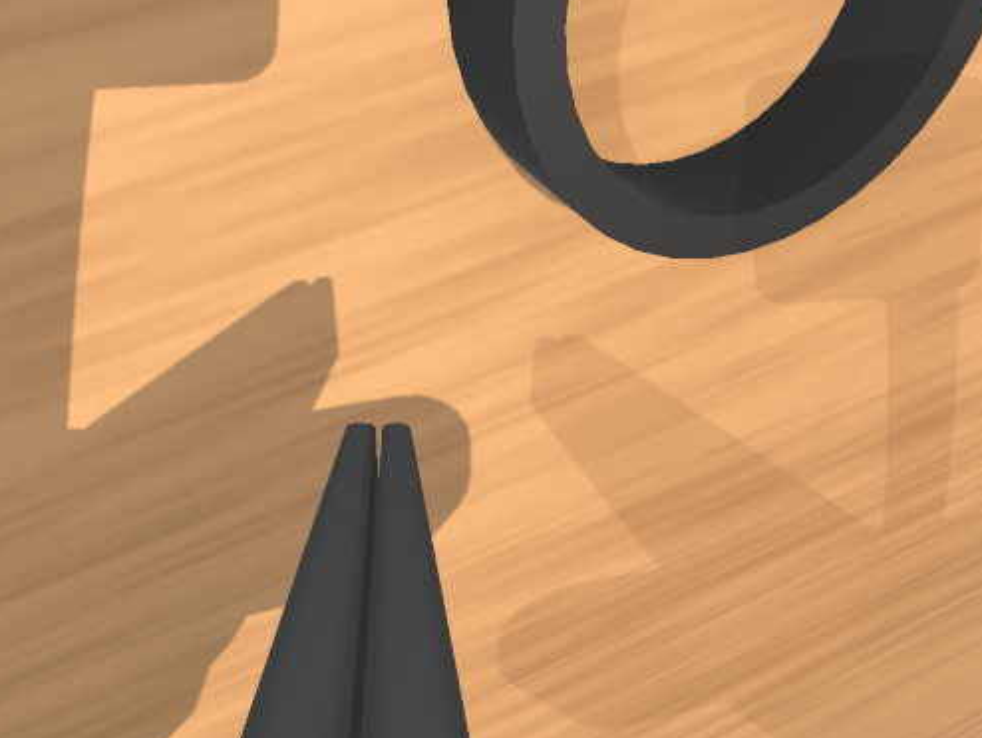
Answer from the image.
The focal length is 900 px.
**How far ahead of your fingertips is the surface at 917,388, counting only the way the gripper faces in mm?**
approx. 109 millimetres

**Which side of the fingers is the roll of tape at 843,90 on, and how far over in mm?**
right by 83 millimetres

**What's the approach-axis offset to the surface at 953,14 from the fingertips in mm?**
approx. 71 millimetres

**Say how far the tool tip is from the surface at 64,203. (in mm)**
approx. 65 millimetres

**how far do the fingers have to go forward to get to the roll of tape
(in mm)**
approx. 78 millimetres

